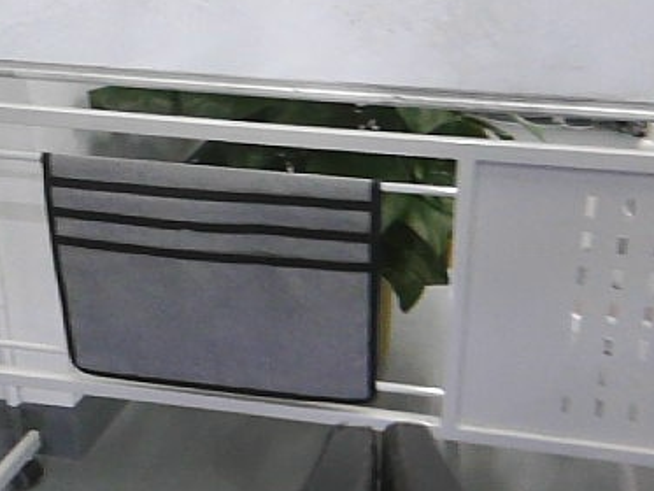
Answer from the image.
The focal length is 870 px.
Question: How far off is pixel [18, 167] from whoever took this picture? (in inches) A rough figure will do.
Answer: ~59 inches.

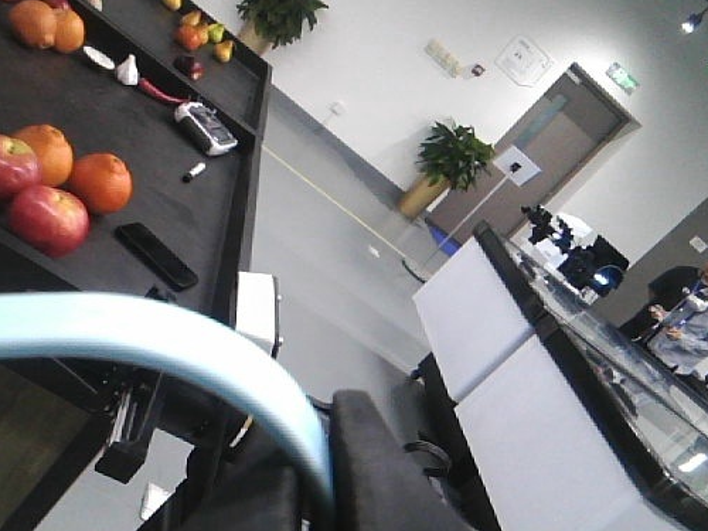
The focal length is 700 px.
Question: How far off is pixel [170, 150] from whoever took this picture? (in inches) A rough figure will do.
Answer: ~64 inches.

